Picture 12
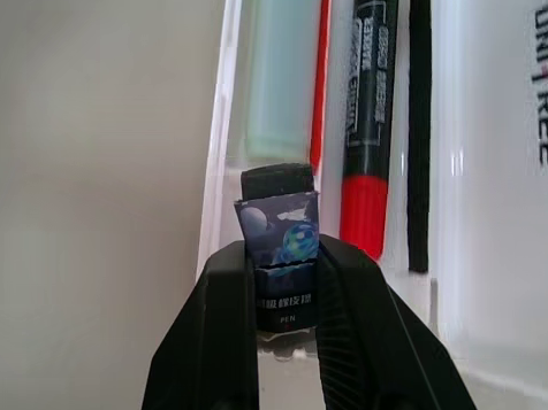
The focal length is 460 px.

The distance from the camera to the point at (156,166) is 0.17 m.
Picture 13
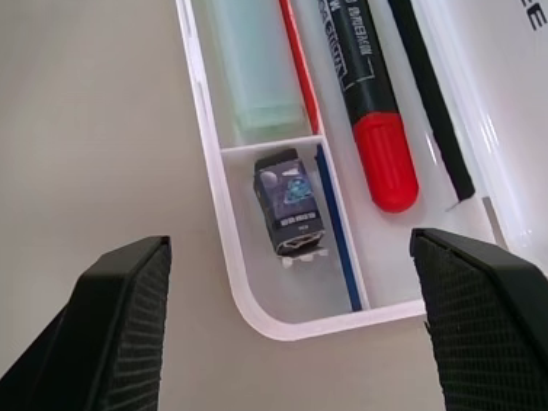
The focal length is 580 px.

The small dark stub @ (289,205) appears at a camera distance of 0.19 m.
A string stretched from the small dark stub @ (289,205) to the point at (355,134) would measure 0.04 m.
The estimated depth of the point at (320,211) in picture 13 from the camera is 0.20 m.
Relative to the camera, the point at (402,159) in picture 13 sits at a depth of 0.20 m.
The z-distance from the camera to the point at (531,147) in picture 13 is 0.18 m.
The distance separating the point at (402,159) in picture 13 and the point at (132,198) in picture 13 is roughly 0.09 m.
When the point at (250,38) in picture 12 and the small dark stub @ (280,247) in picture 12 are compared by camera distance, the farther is the point at (250,38) in picture 12.
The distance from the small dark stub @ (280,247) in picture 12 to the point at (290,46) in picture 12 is 0.12 m.
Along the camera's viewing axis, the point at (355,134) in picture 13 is 0.21 m out.
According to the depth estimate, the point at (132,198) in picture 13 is 0.20 m from the camera.
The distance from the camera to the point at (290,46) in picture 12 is 0.19 m.
